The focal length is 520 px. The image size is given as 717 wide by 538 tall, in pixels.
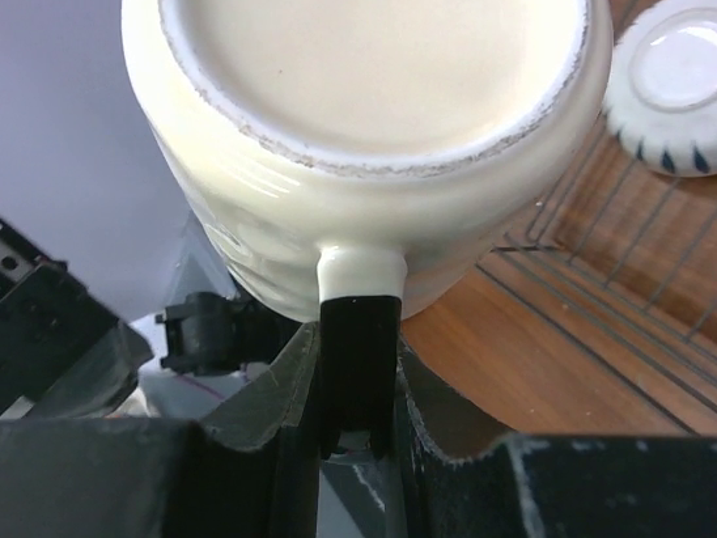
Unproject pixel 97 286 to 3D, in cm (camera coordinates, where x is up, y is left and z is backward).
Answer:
(-2.7, 41.2, -80.6)

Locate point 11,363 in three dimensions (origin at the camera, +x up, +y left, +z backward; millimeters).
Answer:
(-40, 147, -214)

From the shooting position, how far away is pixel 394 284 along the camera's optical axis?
0.089 meters

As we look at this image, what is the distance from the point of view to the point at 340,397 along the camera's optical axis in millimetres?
99

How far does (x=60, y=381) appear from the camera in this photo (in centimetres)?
22.4

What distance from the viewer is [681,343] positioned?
0.344 m

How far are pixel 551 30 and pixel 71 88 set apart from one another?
26.54 inches

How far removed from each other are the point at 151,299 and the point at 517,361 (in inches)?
26.26

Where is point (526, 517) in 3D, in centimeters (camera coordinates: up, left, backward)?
(-1.5, -1.0, -3.1)

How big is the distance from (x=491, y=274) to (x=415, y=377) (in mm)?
363

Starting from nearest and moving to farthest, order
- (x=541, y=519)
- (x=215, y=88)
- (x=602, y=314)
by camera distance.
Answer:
(x=541, y=519) < (x=215, y=88) < (x=602, y=314)

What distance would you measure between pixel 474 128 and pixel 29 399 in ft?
0.741

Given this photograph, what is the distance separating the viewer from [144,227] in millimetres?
790

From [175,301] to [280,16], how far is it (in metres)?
0.831

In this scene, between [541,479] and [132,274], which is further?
[132,274]

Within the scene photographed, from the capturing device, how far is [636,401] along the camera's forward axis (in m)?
0.361

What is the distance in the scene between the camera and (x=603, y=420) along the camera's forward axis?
0.375 metres

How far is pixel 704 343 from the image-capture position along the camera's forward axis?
1.096 feet

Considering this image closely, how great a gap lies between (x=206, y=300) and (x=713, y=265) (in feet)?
1.471

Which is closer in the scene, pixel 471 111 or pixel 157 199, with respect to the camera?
pixel 471 111

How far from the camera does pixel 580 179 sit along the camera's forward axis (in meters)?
0.395

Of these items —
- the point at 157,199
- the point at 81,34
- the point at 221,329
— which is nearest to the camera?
the point at 221,329

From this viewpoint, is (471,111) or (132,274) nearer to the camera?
(471,111)
